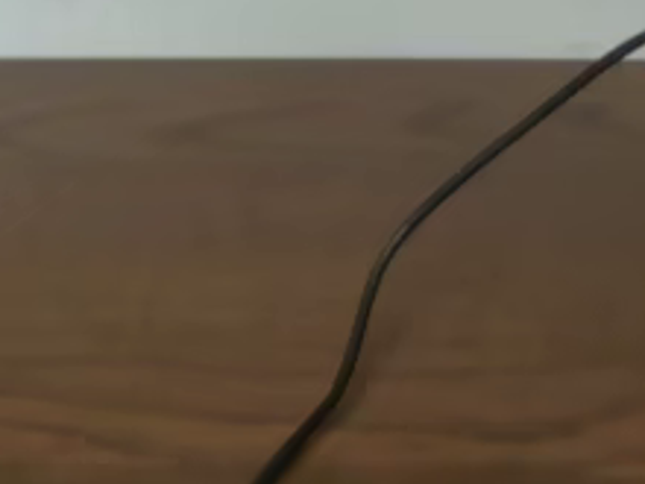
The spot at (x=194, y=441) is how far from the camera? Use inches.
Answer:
13.0
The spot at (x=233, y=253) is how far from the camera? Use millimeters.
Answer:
426
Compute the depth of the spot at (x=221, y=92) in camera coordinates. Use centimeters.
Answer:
56.7
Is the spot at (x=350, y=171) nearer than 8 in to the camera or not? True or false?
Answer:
False.
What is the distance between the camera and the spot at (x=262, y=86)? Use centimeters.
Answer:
57.4
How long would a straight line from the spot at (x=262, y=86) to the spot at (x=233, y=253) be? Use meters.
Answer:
0.178
